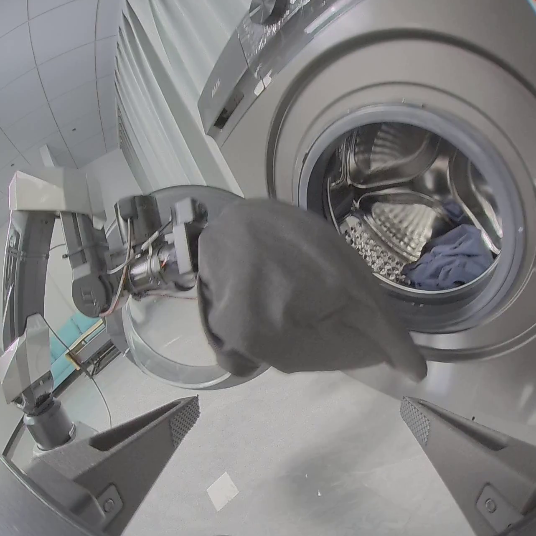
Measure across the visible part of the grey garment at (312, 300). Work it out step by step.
Physical size ≈ 12.3 cm
Opposite edges: (311, 370), (314, 214)
Apparent size = sqrt((314 - 311)^2 + (370 - 214)^2) = 156 px
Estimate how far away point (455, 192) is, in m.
0.371
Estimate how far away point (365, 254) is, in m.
0.589
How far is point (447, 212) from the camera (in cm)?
41.8
